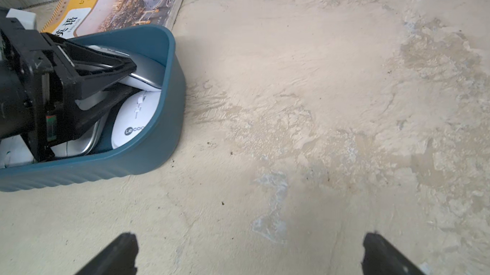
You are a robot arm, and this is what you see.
(1) Depth estimate for the teal storage box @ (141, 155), please. Round it.
Solution: The depth at the teal storage box is 0.23 meters.
(2) Please report the distance between the fingertips and the white mouse @ (139, 107). Round it.
Solution: The Euclidean distance from the gripper fingertips to the white mouse @ (139, 107) is 0.21 meters.
(3) Sideways distance, fingertips to the teal storage box? Round it.
Solution: The horizontal offset in the image from the tool tip to the teal storage box is 0.10 meters to the left.
